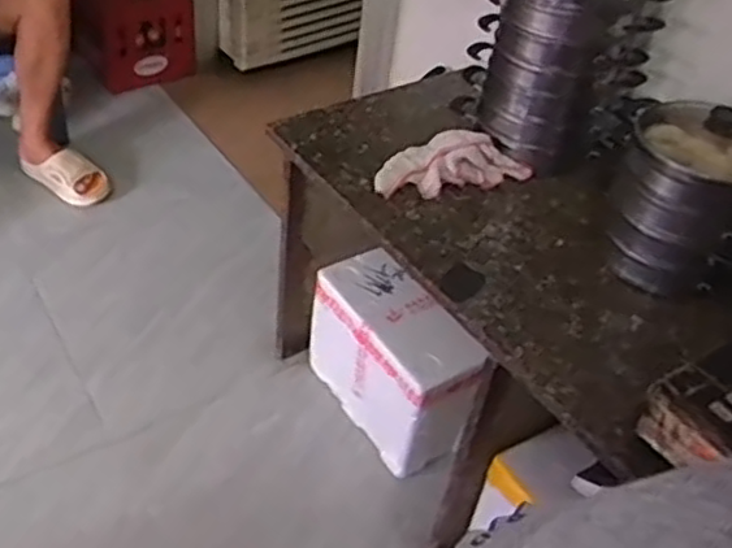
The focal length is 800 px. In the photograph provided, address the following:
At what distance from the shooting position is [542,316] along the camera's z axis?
40.52 inches

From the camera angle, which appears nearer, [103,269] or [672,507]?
[672,507]

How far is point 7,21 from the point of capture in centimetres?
163.1

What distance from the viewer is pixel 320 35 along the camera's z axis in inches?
85.51

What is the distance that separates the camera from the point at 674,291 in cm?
105.7

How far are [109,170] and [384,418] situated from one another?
1007mm

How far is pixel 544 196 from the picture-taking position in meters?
1.22

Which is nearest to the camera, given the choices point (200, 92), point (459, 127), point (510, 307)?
point (510, 307)

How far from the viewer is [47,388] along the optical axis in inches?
55.74

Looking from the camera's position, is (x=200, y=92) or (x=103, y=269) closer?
(x=103, y=269)

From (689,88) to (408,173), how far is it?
0.41 meters

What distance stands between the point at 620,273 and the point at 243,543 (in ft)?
2.33

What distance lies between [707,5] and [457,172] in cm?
37.3

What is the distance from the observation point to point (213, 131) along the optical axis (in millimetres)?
2121

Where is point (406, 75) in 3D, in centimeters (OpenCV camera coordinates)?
(7.5, -38.9, 158.2)

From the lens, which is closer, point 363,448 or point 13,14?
point 363,448

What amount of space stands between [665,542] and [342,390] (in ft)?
4.15

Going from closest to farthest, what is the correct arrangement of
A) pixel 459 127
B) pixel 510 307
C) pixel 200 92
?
pixel 510 307, pixel 459 127, pixel 200 92

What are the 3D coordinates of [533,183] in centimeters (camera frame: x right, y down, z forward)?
(24.2, -13.5, 123.4)

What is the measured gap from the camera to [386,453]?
1.41 m

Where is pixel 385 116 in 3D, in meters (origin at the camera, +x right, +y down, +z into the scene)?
(0.029, -0.260, 1.327)

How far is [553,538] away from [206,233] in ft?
5.30

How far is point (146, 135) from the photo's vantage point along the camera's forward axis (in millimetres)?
2065
